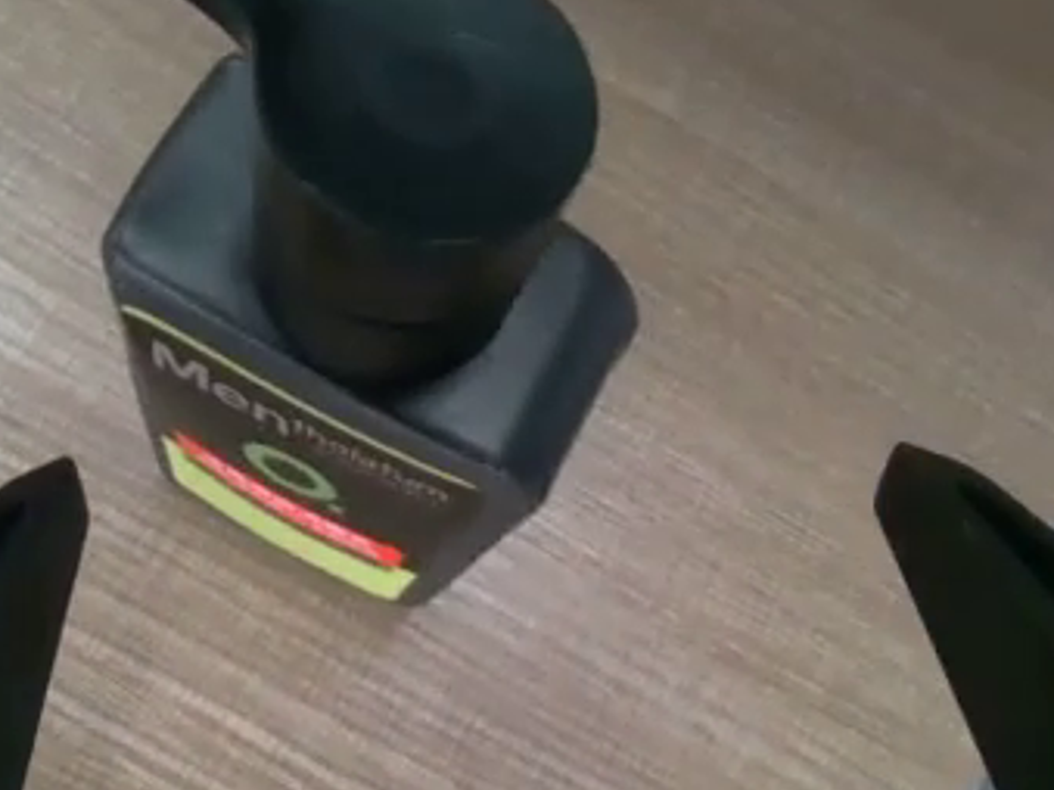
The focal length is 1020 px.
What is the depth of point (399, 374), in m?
0.113
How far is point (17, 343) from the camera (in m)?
0.211
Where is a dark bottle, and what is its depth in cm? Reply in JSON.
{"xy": [377, 312], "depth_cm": 9.9}
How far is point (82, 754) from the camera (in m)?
0.197
